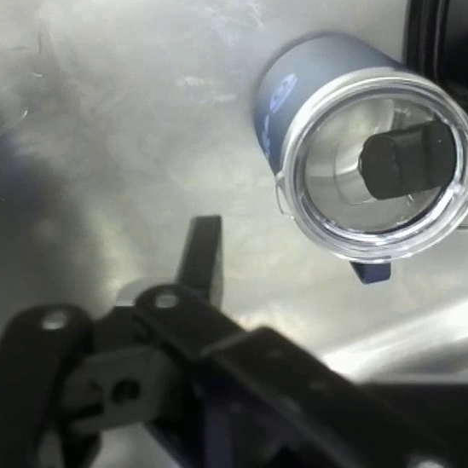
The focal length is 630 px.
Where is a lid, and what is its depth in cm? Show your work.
Position in the image: (379, 176)
Endpoints: (302, 229), (458, 107)
Apparent span = √((458 − 302)² + (229 − 107)²) = 198 px
Physical span ≈ 9.2 cm
Depth = focal length × physical span ÷ apparent span = 630 × 9.2 ÷ 198 = 29.3 cm
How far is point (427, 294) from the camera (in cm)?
45.1
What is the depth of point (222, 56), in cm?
36.6
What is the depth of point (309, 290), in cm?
43.6
